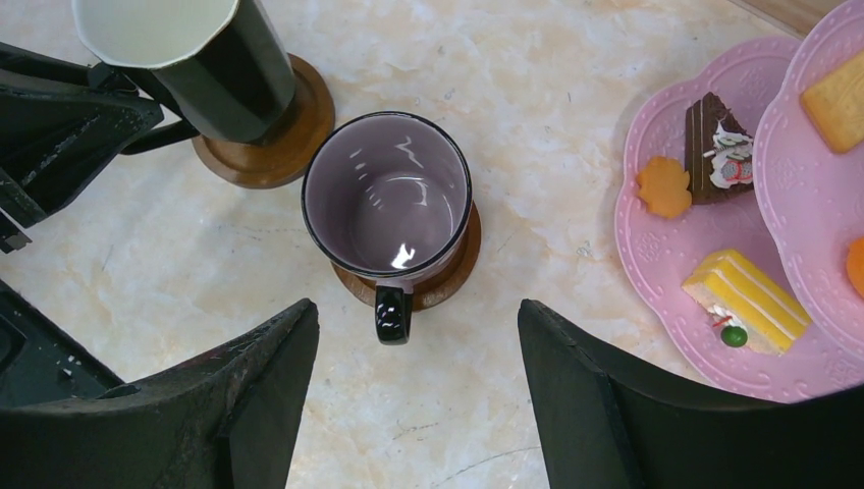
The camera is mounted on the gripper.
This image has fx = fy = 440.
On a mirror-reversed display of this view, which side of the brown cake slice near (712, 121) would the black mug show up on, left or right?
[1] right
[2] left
[1]
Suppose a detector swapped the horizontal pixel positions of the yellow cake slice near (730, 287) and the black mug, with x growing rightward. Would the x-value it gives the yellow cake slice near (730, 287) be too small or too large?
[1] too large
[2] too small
[2]
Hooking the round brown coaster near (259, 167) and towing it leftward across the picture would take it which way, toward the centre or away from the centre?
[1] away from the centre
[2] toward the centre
[1]
